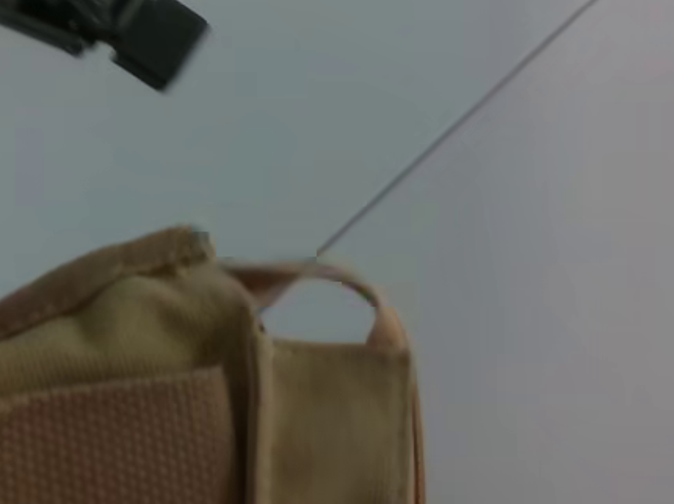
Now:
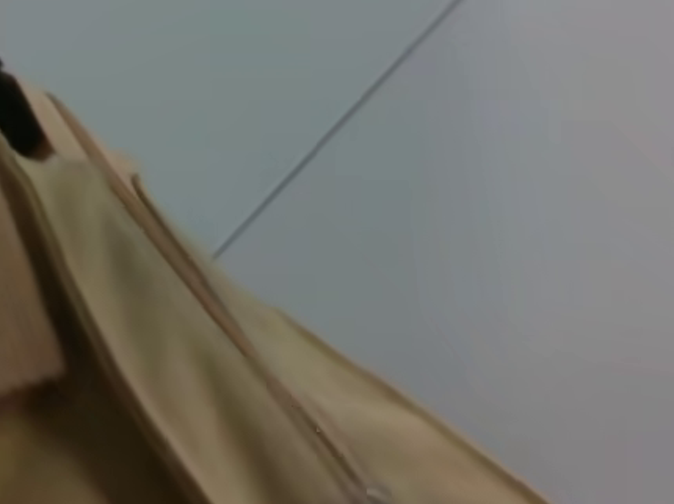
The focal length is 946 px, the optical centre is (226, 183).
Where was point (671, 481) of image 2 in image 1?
out of view
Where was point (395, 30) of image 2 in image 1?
[432, 114]
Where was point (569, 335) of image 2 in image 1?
[601, 450]
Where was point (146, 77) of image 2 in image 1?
[174, 144]
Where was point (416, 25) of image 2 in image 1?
[453, 111]
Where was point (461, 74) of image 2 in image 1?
[498, 164]
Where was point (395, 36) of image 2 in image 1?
[431, 121]
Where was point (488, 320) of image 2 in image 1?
[515, 426]
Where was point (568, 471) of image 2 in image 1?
out of view
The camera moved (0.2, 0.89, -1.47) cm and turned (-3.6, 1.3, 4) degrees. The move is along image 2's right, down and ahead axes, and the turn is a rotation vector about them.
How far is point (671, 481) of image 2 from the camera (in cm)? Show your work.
In image 1: out of view, so can't triangulate
Estimated depth ≈ 43.2 cm
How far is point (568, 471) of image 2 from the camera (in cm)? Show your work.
In image 1: out of view, so can't triangulate
Estimated depth ≈ 44.5 cm
